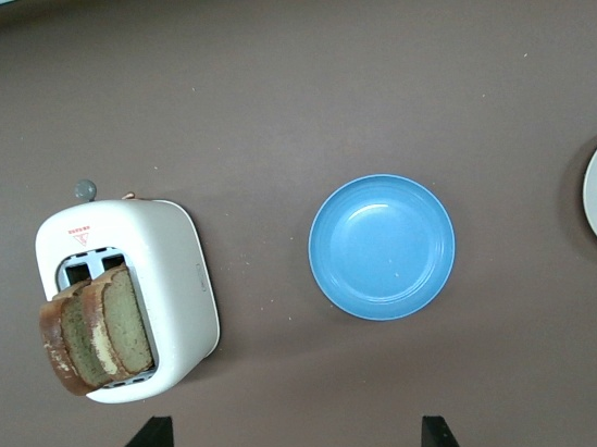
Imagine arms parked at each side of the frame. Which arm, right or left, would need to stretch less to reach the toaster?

Left

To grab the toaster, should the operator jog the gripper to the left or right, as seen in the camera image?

Left

